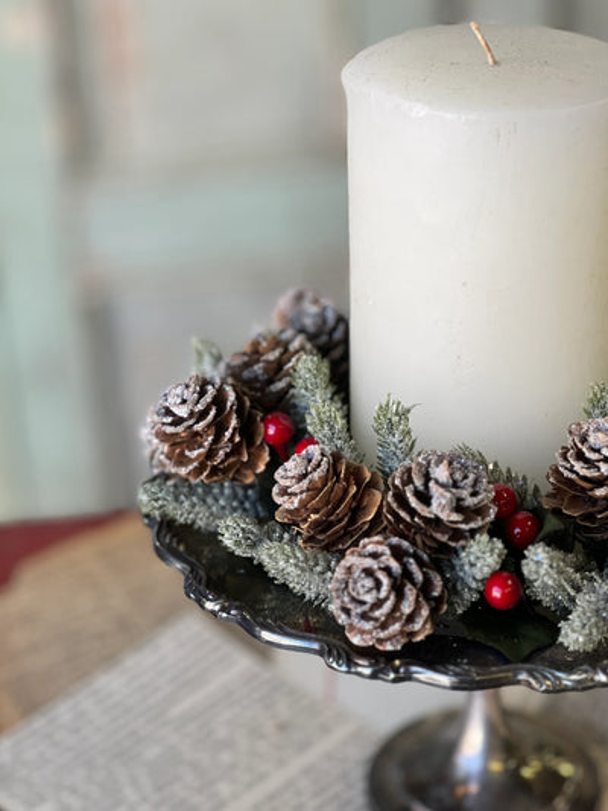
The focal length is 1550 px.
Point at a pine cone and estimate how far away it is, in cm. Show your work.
Pixel: (205, 434)
Edges: (149, 416), (268, 452)
Size in the image = √((268 - 149)² + (452 - 416)²) = 124 px
Real size ≈ 3.9 cm
Depth = focal length · real size / size in the image = 1550 · 3.9 / 124 = 48.8 cm
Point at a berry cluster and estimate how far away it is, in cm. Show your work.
Pixel: (517, 543)
Edges: (503, 610), (514, 492)
Size in the image = √((514 - 503)² + (610 - 492)²) = 119 px
Real size ≈ 3.6 cm
Depth = focal length · real size / size in the image = 1550 · 3.6 / 119 = 46.9 cm
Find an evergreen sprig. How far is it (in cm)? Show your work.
Pixel: (198, 501)
Edges: (137, 498), (265, 504)
Size in the image = √((265 - 137)² + (504 - 498)²) = 128 px
Real size ≈ 4.1 cm
Depth = focal length · real size / size in the image = 1550 · 4.1 / 128 = 49.6 cm
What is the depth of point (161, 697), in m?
0.635
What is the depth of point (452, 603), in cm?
45.4
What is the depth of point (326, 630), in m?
0.450
